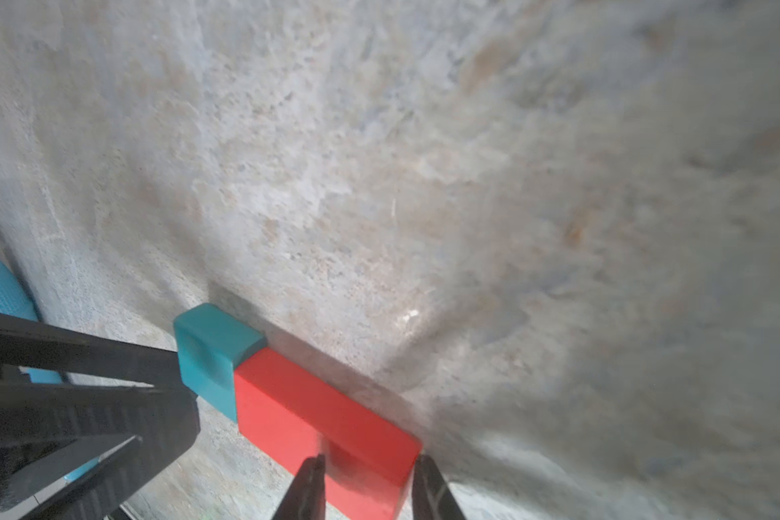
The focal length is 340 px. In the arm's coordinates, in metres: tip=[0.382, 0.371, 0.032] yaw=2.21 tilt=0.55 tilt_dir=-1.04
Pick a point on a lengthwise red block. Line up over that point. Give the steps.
Lengthwise red block: pixel (301, 419)
Where the gripper would land: (369, 467)
Offset right in the picture: about -0.019 m
Offset up in the picture: about 0.011 m
Picture right, in the arm's axes = (cos(yaw), sin(yaw)) = (cos(2.21), sin(2.21)) = (-0.597, 0.803)
Picture up, in the arm's axes = (-sin(yaw), cos(yaw)) = (-0.803, -0.597)
Move = offset right * picture right + offset up * picture up = -0.019 * (-0.597, 0.803) + 0.011 * (-0.803, -0.597) = (0.003, -0.022) m
Goal = tip + move = (0.382, 0.371) + (0.003, -0.022) = (0.385, 0.349) m
Distance to move = sqrt(0.003^2 + (-0.022)^2) = 0.022 m
Already lined up (within 0.02 m)? 0.022 >= 0.02, so no
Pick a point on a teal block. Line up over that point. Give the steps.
Teal block: pixel (217, 341)
Where the gripper would land: (369, 467)
Offset right in the picture: about -0.056 m
Offset up in the picture: about 0.020 m
Picture right, in the arm's axes = (cos(yaw), sin(yaw)) = (cos(2.21), sin(2.21)) = (-0.597, 0.803)
Picture up, in the arm's axes = (-sin(yaw), cos(yaw)) = (-0.803, -0.597)
Move = offset right * picture right + offset up * picture up = -0.056 * (-0.597, 0.803) + 0.020 * (-0.803, -0.597) = (0.017, -0.057) m
Goal = tip + move = (0.382, 0.371) + (0.017, -0.057) = (0.399, 0.314) m
Distance to move = sqrt(0.017^2 + (-0.057)^2) = 0.059 m
Already lined up (within 0.02 m)? 0.059 >= 0.02, so no
